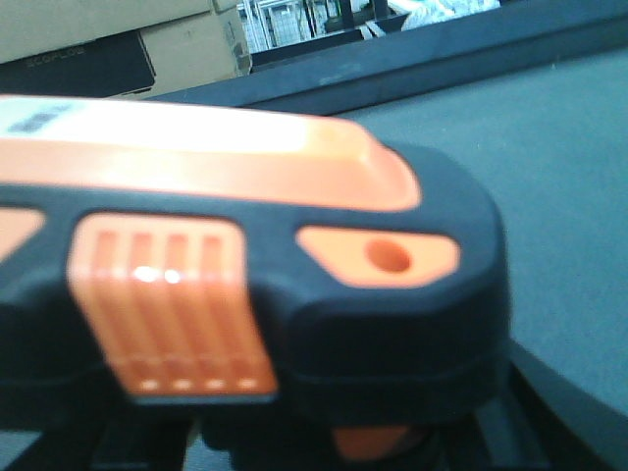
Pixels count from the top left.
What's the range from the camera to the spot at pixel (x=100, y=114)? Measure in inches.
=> 3.2 in
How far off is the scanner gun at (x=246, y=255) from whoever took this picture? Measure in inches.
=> 2.3 in
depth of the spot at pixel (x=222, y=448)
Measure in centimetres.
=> 9.6 cm
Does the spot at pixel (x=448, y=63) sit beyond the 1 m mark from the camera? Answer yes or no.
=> No
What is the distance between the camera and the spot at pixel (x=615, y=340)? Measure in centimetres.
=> 24.8 cm
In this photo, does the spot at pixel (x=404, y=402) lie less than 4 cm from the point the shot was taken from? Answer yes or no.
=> No
